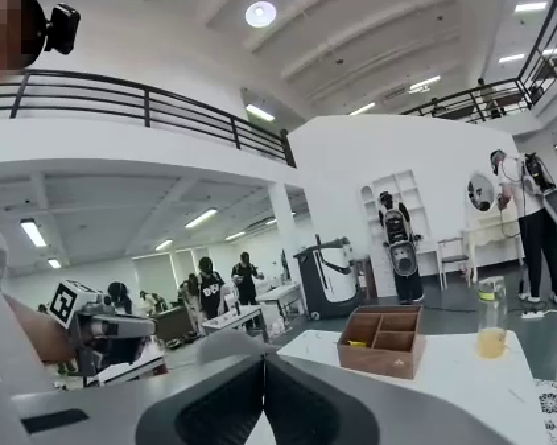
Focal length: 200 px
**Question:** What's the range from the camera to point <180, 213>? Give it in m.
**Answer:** 4.12 m.

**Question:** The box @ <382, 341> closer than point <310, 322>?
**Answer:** Yes.

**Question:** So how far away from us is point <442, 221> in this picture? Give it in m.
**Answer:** 2.69 m.

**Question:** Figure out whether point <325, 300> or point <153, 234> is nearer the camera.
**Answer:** Point <325, 300>.

